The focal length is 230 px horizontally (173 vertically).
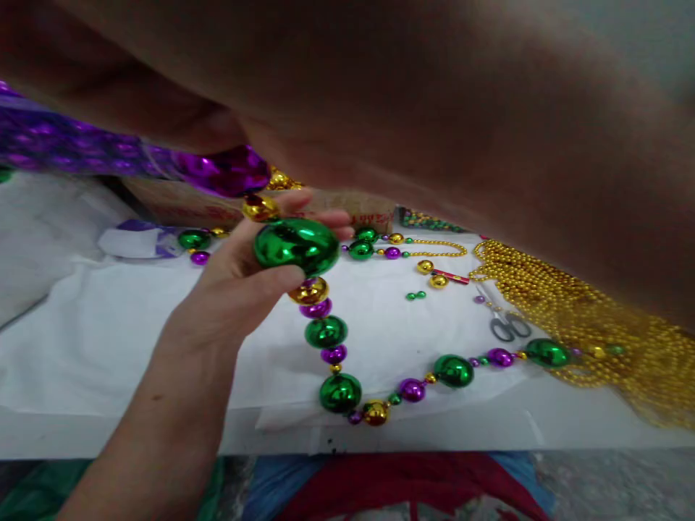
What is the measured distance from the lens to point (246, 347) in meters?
0.389

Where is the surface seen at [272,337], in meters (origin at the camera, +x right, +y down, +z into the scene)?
(-0.120, 0.167, 0.396)

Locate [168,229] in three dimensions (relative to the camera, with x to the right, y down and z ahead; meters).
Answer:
(-0.377, -0.089, 0.543)

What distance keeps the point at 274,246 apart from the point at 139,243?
0.506m

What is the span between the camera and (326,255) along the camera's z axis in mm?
163

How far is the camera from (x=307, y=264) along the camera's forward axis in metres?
0.159

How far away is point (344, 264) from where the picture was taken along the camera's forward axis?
52.4 cm

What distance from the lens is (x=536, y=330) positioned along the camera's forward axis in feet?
1.242

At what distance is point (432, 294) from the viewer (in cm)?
45.6

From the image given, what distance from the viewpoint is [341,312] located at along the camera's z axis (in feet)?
1.470

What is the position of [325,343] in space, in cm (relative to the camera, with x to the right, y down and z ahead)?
(-2.7, 14.3, 30.7)

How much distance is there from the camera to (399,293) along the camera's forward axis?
0.461m

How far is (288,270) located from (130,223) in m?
0.621

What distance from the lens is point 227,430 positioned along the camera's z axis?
32.5cm
